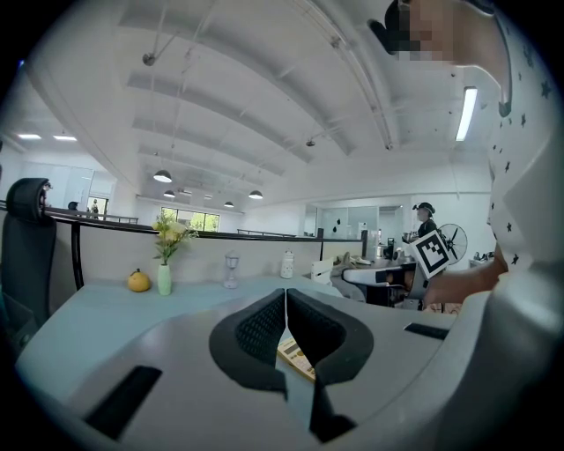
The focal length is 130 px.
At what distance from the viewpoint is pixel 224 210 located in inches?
202.83

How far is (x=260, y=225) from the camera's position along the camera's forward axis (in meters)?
5.830

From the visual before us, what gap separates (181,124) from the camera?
8.435 ft

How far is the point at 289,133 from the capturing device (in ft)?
10.799

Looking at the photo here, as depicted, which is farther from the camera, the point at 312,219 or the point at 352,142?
the point at 312,219

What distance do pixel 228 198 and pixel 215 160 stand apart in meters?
1.769

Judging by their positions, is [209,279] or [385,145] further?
[385,145]

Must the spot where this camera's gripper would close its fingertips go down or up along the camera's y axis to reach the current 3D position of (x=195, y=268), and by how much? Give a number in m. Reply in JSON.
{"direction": "down", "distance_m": 0.175}

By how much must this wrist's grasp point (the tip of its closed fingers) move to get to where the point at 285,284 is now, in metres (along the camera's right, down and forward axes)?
(0.005, 0.308, 0.630)

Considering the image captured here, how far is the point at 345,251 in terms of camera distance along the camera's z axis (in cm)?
186.8

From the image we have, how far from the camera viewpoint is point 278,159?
4.565 m

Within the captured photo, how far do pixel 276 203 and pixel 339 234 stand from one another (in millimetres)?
2813

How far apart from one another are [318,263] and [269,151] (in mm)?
4203

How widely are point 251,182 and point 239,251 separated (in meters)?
5.407

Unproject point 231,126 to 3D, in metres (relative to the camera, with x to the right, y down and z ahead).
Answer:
(-1.362, -2.579, 2.924)

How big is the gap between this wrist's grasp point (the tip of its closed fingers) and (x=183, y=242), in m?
0.666

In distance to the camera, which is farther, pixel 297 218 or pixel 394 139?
pixel 297 218

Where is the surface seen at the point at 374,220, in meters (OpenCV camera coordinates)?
(3.037, -0.100, 3.926)

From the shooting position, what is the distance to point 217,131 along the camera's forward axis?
3086mm

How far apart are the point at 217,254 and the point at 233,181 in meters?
5.462

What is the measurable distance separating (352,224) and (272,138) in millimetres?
3807

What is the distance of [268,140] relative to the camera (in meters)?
3.540

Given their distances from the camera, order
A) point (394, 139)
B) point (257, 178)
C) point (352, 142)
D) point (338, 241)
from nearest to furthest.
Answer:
point (338, 241)
point (394, 139)
point (352, 142)
point (257, 178)

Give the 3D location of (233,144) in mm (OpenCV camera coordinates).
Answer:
(-1558, -2545, 3727)

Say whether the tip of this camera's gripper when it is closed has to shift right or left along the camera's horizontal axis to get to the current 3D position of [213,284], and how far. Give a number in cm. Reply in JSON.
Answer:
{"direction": "left", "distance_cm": 35.7}

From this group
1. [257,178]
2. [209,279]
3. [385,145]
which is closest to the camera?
[209,279]

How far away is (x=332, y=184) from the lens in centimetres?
395.3
